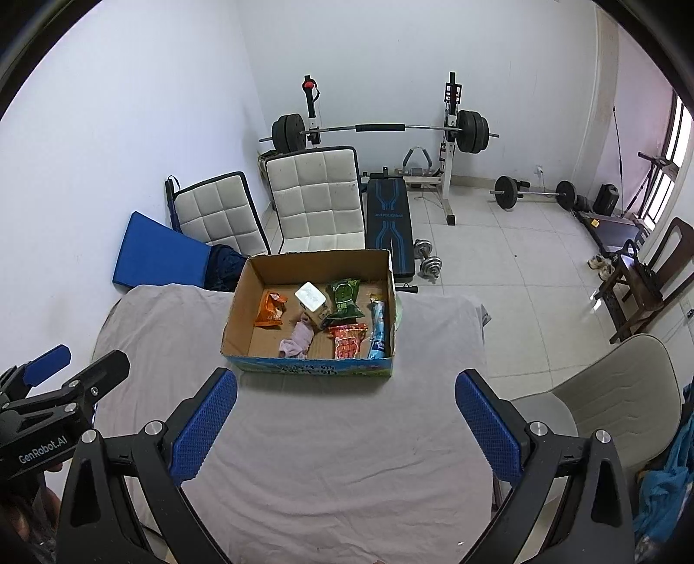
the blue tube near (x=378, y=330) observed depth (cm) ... 52.8
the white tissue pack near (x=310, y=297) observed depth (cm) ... 52.2
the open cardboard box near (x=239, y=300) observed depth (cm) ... 54.2
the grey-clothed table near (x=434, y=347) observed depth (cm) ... 52.8
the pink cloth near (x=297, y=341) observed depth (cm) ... 51.9
